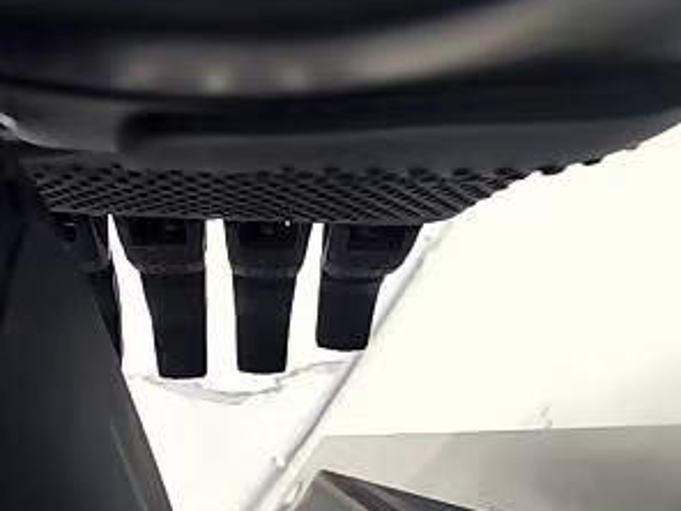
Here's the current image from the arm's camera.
Query: Next, the distance between the surface at (640, 104) and the surface at (90, 482).
Result: 5.7 centimeters.
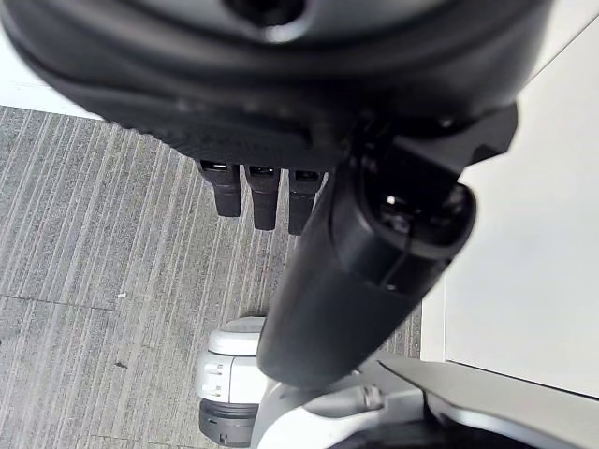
Query: Next, the distance between the surface at (499, 187) and the surface at (442, 381).
Result: 44.8 centimeters.
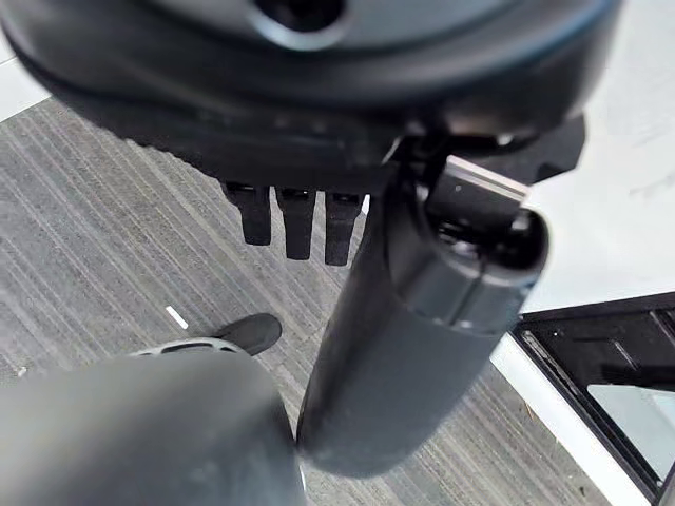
Query: Next, the distance between the surface at (63, 325) and the surface at (258, 323).
Result: 30.3 centimeters.
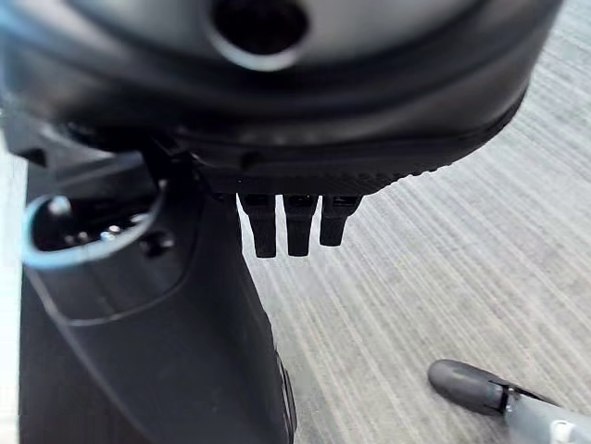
Query: Next, the distance between the surface at (440, 393) and the surface at (460, 29).
Result: 59.4 centimeters.
